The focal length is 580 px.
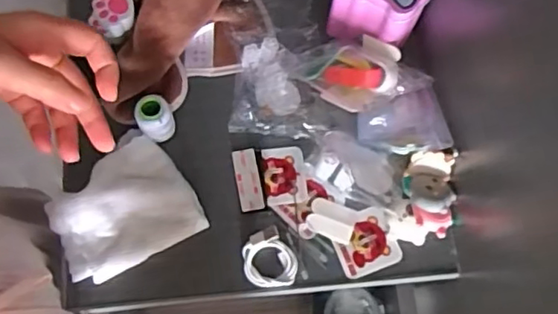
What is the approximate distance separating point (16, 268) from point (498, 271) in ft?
1.31

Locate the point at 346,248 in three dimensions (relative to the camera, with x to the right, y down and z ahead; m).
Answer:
(0.061, 0.083, 0.525)

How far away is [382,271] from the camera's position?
20.52 inches

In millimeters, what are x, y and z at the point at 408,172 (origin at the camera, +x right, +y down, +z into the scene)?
(117, 14, 526)

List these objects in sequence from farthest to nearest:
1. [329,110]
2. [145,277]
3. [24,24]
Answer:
1. [329,110]
2. [145,277]
3. [24,24]

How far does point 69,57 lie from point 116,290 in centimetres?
22.4

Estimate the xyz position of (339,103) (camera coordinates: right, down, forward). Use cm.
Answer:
(5.7, -5.0, 54.4)

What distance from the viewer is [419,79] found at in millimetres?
534

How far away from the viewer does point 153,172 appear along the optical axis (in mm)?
515

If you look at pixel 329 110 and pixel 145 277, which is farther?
pixel 329 110

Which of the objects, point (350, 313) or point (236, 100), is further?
point (350, 313)

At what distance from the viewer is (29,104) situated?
0.37 m

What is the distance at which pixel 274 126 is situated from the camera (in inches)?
21.39

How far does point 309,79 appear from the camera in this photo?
527 millimetres

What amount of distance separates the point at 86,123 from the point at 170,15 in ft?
0.65

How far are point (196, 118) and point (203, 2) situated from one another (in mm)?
109

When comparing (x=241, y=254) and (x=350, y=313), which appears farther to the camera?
(x=350, y=313)

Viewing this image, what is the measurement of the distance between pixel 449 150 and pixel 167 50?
272 mm

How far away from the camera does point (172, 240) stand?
19.81 inches

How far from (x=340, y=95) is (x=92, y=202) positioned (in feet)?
0.79

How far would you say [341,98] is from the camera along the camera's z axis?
0.54m

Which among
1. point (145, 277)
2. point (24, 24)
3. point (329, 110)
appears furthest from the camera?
point (329, 110)

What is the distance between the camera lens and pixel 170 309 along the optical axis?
0.63 m
